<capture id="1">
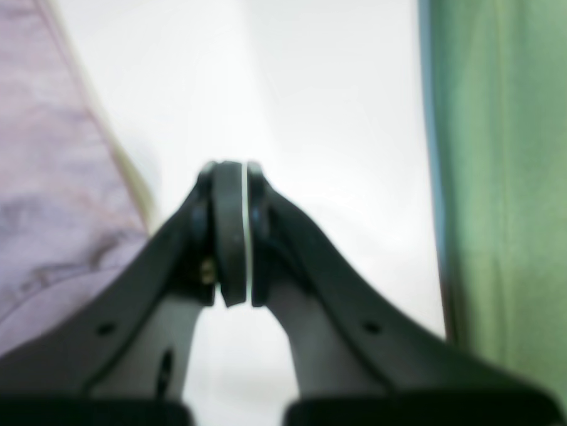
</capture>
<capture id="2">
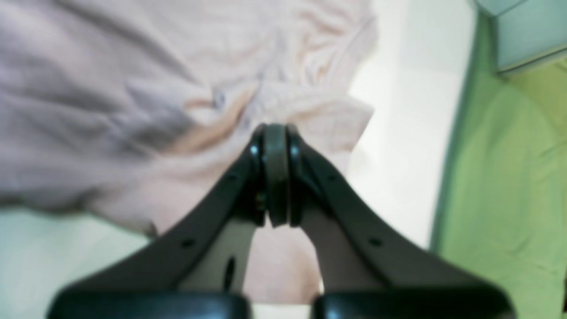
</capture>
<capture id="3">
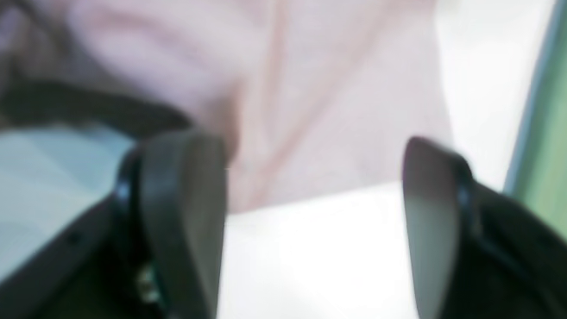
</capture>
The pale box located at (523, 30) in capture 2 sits 0.318 m from the camera.
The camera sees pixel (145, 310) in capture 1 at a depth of 0.061 m.
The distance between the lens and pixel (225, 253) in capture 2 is 0.069 m.
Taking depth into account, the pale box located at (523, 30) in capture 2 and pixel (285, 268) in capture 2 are 0.429 m apart.
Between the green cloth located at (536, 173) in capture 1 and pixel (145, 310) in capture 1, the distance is 0.249 m.
